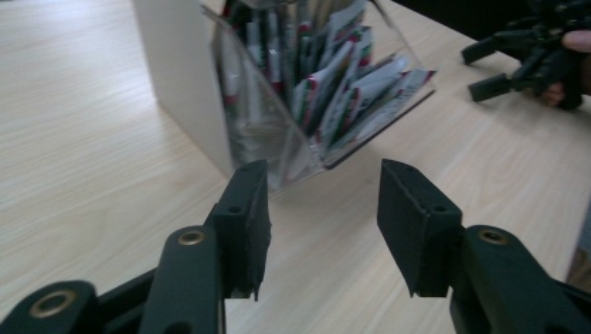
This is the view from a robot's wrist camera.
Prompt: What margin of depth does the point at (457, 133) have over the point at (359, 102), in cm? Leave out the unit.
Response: 12.9

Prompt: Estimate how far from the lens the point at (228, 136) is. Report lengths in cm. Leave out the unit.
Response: 21.3

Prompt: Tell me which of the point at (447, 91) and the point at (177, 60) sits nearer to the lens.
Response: point at (177, 60)

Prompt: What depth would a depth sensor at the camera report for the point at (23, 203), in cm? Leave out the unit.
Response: 20.4

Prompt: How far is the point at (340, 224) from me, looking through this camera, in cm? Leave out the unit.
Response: 23.1

